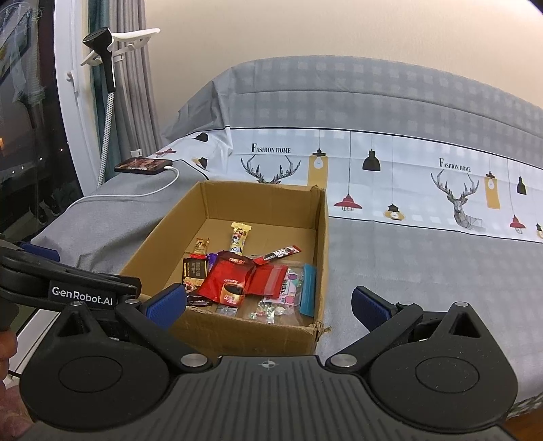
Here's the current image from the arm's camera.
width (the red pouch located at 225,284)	0.068 meters
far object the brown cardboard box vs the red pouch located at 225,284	the brown cardboard box
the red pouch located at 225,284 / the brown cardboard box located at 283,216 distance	0.228 meters
